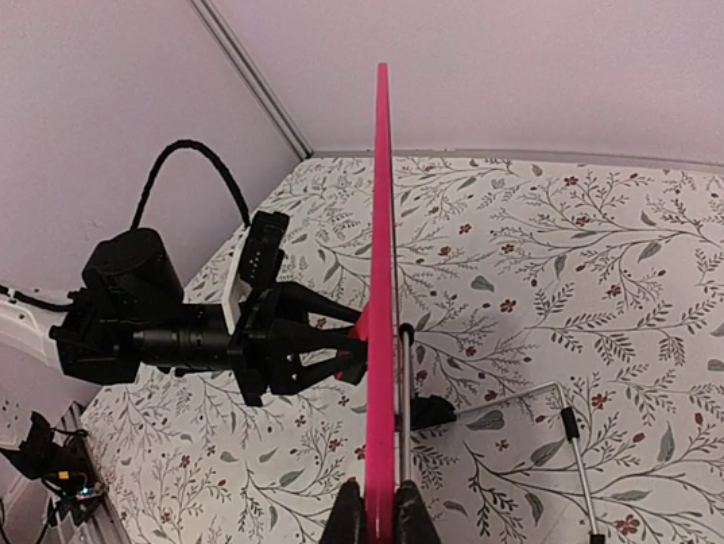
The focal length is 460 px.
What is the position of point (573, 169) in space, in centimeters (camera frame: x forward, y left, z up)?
(52.3, -26.4, 12.8)

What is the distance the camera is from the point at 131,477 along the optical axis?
0.541 metres

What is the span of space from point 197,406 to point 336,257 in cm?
28.4

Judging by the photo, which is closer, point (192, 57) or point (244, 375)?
point (244, 375)

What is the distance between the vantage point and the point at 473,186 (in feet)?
1.976

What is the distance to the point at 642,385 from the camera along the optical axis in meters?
0.312

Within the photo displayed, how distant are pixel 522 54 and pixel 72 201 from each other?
77.4 centimetres

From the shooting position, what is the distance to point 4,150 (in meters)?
0.613

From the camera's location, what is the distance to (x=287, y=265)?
70.2 centimetres

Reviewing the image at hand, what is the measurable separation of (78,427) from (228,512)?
46.4cm

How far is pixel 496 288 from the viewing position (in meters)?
0.465

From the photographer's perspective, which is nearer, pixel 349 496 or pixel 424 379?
pixel 349 496

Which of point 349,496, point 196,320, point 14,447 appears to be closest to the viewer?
point 349,496

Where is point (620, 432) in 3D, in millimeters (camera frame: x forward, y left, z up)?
(299, -198, -124)

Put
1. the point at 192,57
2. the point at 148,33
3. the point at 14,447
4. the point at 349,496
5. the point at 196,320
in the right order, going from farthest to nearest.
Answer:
the point at 192,57
the point at 148,33
the point at 14,447
the point at 196,320
the point at 349,496

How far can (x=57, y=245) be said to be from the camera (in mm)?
714

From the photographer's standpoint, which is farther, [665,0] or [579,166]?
[579,166]

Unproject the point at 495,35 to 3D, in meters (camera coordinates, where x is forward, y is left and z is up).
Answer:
(0.499, -0.164, 0.291)

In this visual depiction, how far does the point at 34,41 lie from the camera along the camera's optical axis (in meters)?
0.598

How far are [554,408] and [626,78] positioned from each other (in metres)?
0.367

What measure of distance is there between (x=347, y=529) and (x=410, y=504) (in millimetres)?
14

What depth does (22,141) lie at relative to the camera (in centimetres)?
63.1

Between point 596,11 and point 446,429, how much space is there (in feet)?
1.472
